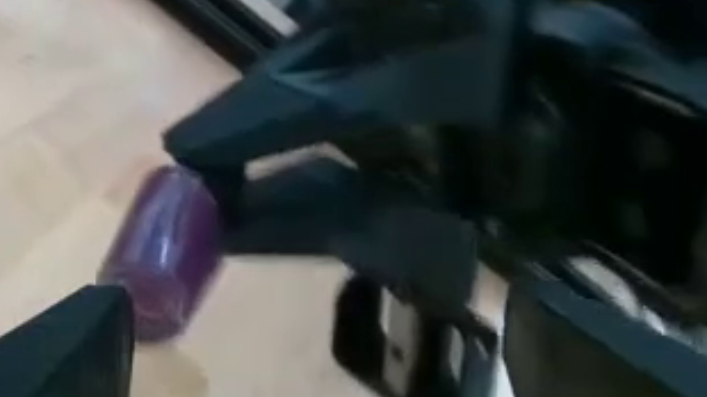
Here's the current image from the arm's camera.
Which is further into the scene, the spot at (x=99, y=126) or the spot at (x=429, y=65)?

The spot at (x=99, y=126).

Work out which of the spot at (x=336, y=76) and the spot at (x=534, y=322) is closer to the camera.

The spot at (x=534, y=322).

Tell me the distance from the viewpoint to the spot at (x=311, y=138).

16.3 cm.

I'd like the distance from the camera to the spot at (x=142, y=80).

44.2 cm.

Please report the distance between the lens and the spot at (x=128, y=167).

37.1 cm.

